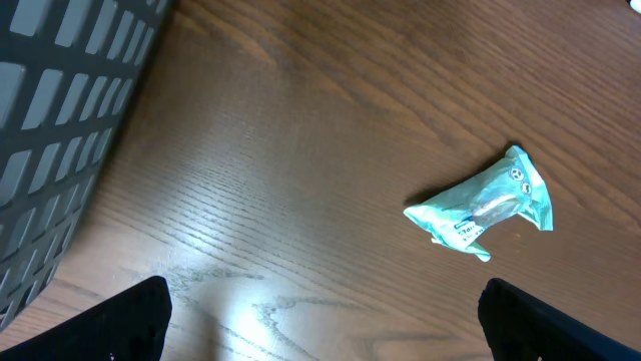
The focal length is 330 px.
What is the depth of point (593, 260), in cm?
35.6
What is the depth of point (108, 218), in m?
0.281
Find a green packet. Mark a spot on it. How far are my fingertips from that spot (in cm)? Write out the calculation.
Where the fingertips would meet: at (319, 296), depth ≈ 9.5 cm
Green packet: at (504, 192), depth ≈ 28.1 cm
Ahead = object depth - fingertip depth = 28.1 - 9.5 = 18.6 cm
Right of the fingertips ≈ 15.9 cm
Down from the fingertips ≈ -2.4 cm
Straight-line distance = sqrt(ahead^2 + right^2 + down^2) = sqrt(18.6^2 + 15.9^2 + (-2.4)^2) = 24.6 cm
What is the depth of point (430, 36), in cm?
28.5
